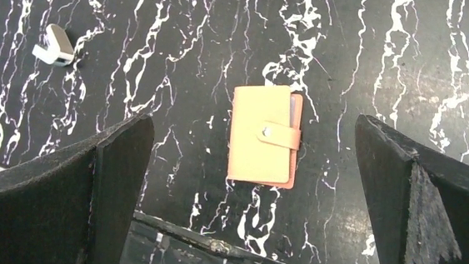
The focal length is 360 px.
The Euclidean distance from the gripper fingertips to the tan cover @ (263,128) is 24.8cm.
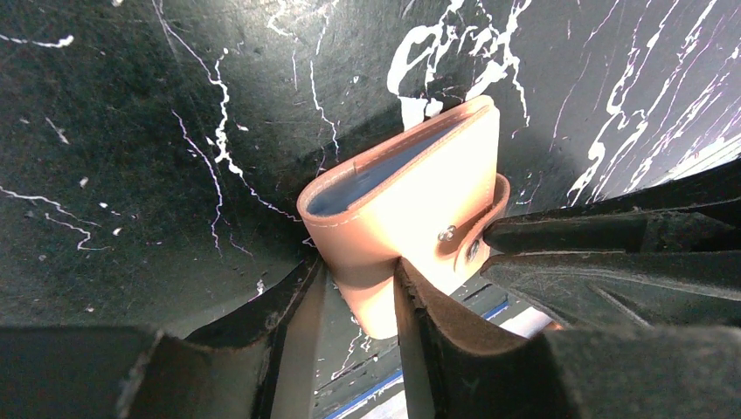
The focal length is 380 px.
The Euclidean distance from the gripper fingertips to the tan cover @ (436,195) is 4.1cm.
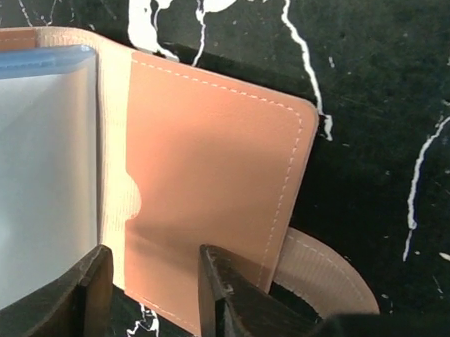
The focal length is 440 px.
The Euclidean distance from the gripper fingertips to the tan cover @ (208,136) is 4.6cm.
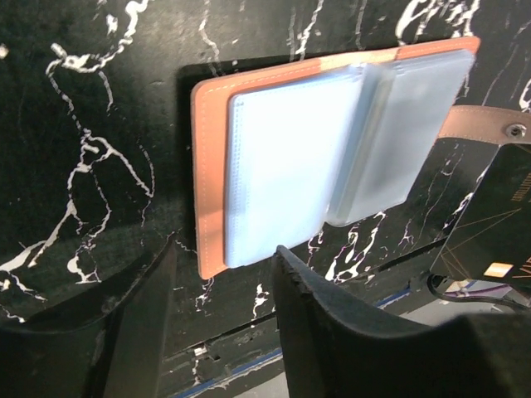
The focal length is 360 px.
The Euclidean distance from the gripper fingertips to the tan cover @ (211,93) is 6.1cm.
